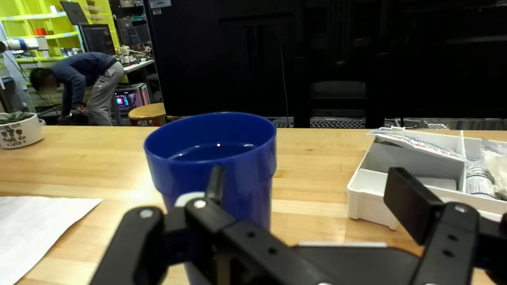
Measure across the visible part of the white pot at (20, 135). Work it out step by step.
Real span ≈ 5.6 cm
Edges: (16, 122), (24, 146)
Span in pixels = sqrt((24 - 16)^2 + (146 - 122)^2) = 25 px
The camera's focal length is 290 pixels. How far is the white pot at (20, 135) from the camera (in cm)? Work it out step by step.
Depth = focal length * real span / span in pixels = 290 * 5.6 / 25 = 65.0 cm
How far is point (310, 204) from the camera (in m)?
0.37
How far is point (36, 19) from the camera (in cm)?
416.9
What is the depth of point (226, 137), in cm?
22.9
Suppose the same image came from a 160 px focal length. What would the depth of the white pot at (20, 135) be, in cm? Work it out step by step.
Depth = focal length * real span / span in pixels = 160 * 5.6 / 25 = 35.8 cm
